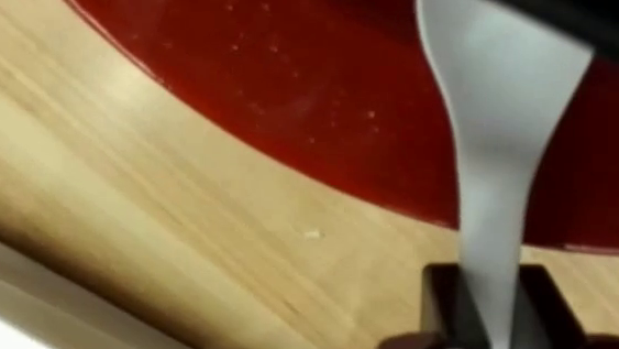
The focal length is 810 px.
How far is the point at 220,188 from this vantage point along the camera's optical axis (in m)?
0.227

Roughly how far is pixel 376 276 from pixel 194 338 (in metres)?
0.077

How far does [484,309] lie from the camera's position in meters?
0.155

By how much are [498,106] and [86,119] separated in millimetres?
125

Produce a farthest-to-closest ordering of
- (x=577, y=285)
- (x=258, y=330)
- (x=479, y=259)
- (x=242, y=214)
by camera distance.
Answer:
(x=258, y=330)
(x=242, y=214)
(x=577, y=285)
(x=479, y=259)

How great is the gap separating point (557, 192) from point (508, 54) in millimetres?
34

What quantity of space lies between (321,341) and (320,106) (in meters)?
0.106

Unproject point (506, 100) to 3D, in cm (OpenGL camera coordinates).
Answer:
(3.6, 1.3, -14.5)

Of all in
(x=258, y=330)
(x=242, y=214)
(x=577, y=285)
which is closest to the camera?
(x=577, y=285)

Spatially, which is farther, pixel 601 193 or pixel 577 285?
pixel 577 285

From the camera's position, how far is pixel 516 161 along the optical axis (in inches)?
5.83

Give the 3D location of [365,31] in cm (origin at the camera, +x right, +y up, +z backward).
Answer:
(1.2, 2.9, -16.7)

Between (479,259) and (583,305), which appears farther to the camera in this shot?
(583,305)

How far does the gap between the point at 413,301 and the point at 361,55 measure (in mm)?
89

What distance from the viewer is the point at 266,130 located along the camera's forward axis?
0.567ft

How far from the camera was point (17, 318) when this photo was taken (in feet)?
0.794

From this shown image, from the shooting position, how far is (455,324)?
5.47 inches

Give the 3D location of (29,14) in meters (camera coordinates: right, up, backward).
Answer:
(-0.071, 0.040, -0.211)

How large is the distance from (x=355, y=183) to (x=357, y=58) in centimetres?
2.6

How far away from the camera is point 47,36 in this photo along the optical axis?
0.213 meters

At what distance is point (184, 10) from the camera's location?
0.167 m

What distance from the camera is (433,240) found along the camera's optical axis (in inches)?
8.42

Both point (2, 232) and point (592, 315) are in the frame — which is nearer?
point (592, 315)
